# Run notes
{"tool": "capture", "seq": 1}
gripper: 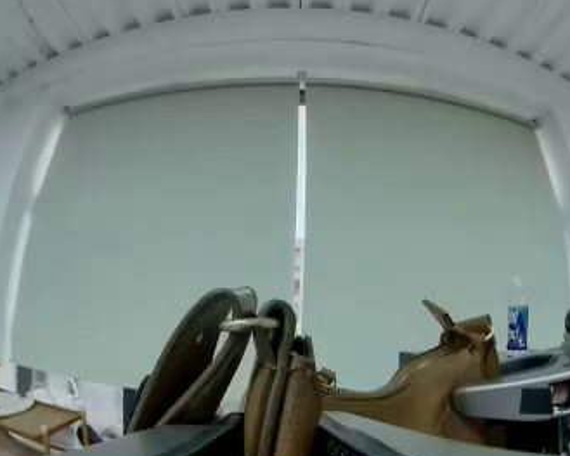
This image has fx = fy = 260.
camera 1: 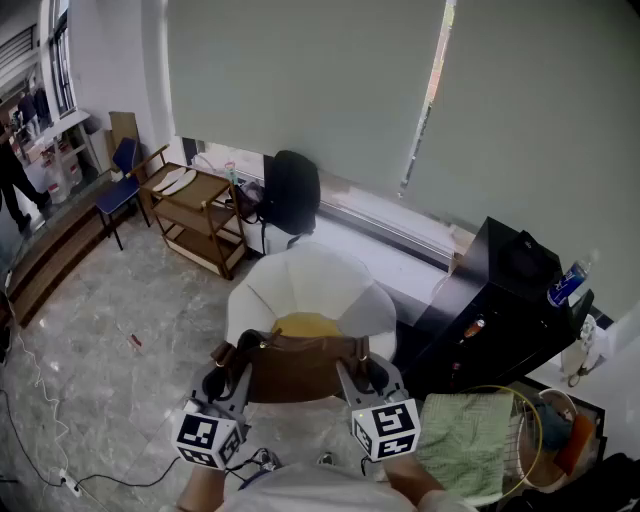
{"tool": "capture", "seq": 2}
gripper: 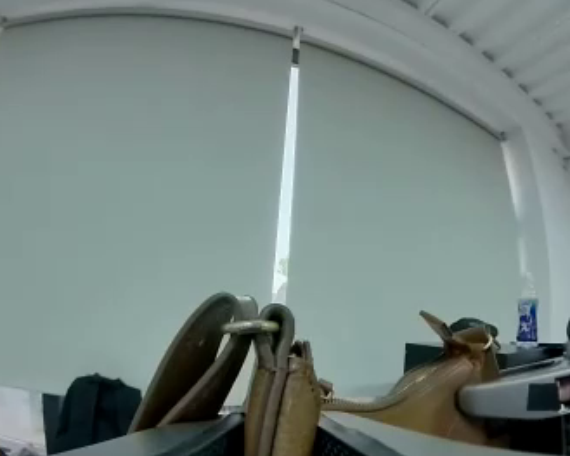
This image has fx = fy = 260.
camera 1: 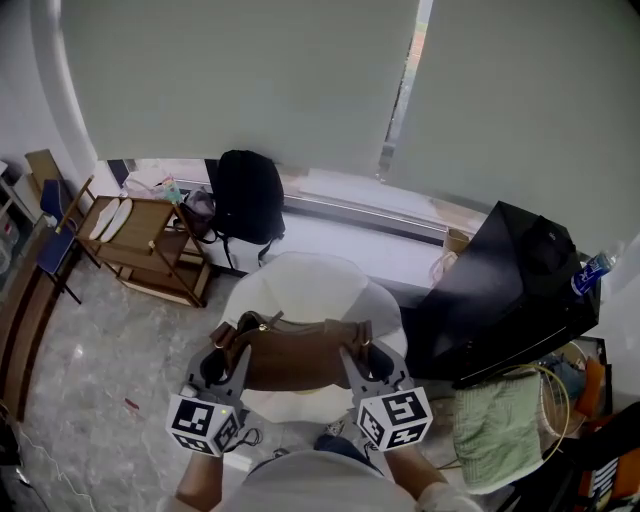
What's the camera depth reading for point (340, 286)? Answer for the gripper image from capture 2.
It's about 1.0 m away.
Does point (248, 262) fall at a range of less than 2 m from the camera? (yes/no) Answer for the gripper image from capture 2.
yes
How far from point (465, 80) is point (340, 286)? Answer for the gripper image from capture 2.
They're about 1.7 m apart.
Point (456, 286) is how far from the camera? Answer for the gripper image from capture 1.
Its depth is about 1.2 m.
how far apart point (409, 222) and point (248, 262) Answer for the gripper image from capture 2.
Roughly 0.8 m in a straight line.
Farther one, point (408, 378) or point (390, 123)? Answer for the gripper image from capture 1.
I think point (390, 123).
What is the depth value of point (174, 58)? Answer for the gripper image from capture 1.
Depth: 1.5 m.
